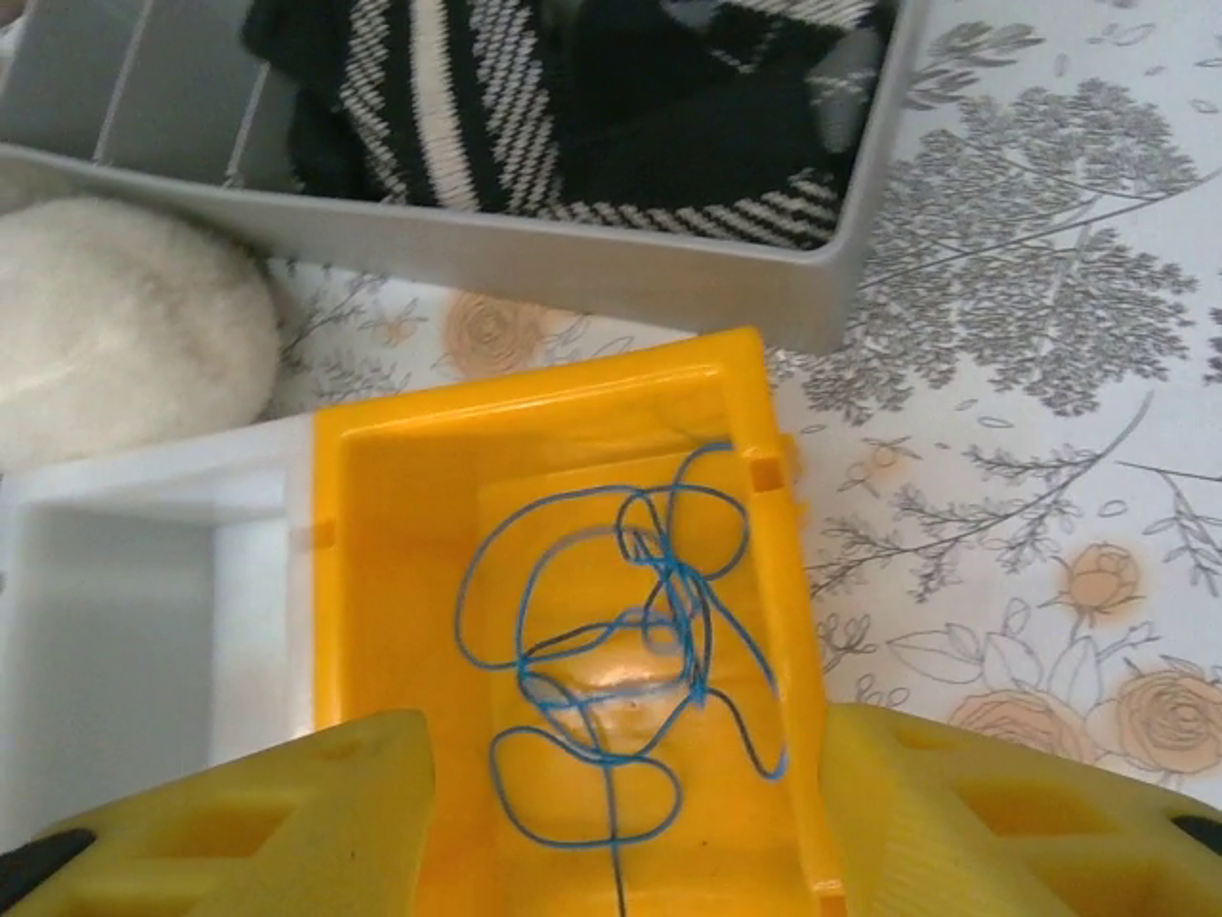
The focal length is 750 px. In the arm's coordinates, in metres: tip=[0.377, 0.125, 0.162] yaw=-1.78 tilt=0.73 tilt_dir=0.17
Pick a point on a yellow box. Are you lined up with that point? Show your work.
Yellow box: pixel (363, 575)
Where the gripper would land, going straight down: (772, 675)
Offset right in the image ~ -0.100 m
Offset up in the image ~ 0.030 m
Image right, in the arm's axes = (cos(yaw), sin(yaw)) = (cos(-1.78), sin(-1.78)) = (-0.208, -0.978)
Image up, in the arm's axes = (-sin(yaw), cos(yaw)) = (0.978, -0.208)
Move = offset right * image right + offset up * image up = -0.100 * (-0.208, -0.978) + 0.030 * (0.978, -0.208) = (0.050, 0.092) m
Target = tip + move = (0.377, 0.125) + (0.050, 0.092) = (0.427, 0.217) m
Length of the move = sqrt(0.050**2 + 0.092**2) = 0.105 m
Lined up (within 0.02 m)? 0.105 >= 0.02, so no
